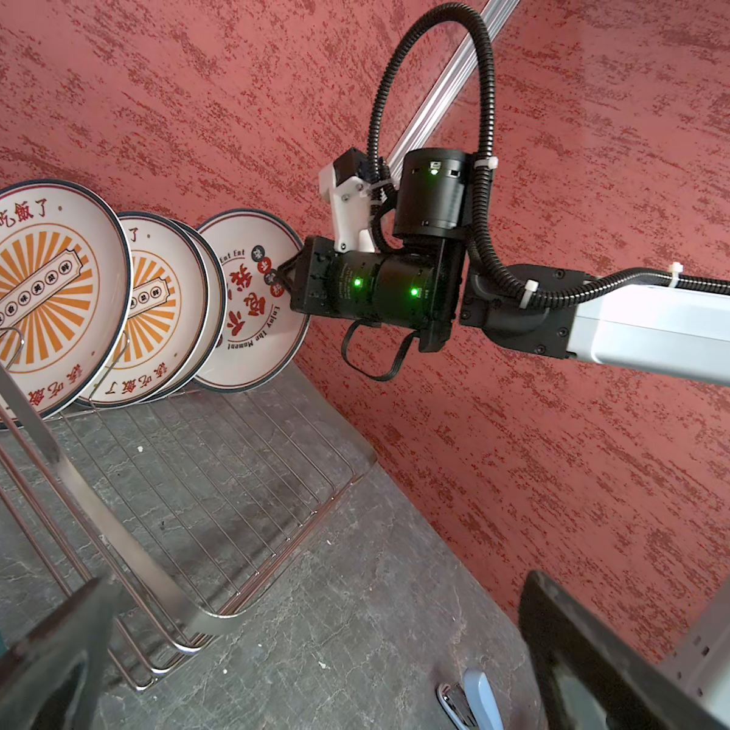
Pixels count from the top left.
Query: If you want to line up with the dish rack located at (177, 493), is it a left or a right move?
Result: Left.
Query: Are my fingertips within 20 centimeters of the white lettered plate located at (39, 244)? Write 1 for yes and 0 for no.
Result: 0
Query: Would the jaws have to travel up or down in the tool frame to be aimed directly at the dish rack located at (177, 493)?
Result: Down.
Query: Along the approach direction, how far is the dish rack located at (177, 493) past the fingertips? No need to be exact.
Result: Roughly 9 inches.
